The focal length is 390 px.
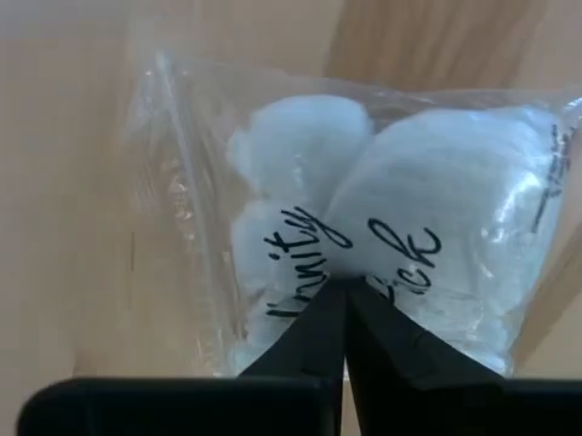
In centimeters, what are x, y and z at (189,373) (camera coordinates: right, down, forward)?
(-3.2, 5.0, 12.6)

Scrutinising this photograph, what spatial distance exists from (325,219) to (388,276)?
0.026 m

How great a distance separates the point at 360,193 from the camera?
105mm

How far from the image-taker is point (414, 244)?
0.359ft

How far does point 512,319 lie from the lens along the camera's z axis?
12.4 cm

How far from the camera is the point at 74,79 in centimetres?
9.1

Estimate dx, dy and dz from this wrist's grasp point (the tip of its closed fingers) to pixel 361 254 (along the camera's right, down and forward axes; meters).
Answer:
(0.004, -0.010, 0.002)

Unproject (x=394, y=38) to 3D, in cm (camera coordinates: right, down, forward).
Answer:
(2.5, -4.3, 9.2)

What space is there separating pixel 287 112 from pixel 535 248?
0.277ft

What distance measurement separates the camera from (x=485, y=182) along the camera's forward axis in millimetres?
102

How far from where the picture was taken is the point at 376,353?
0.232 ft

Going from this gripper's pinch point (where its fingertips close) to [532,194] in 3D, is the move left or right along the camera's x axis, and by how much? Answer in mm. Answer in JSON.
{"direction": "right", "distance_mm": 52}

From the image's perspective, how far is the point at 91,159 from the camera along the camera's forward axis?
0.098 metres

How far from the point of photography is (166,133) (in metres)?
0.097

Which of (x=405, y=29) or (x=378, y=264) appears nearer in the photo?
(x=405, y=29)

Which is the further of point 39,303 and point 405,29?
point 39,303

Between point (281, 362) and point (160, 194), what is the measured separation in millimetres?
60

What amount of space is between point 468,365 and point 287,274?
0.061m

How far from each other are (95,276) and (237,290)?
0.039 m

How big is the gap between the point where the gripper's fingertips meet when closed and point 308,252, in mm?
15

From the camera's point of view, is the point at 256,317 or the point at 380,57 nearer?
the point at 380,57

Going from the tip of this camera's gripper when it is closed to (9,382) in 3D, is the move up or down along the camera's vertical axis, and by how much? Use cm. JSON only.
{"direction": "down", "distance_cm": 2.9}

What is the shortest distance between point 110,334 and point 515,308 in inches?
4.94

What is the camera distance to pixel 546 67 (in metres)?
0.096

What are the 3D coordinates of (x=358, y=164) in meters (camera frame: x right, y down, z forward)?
(0.018, -0.014, 0.103)
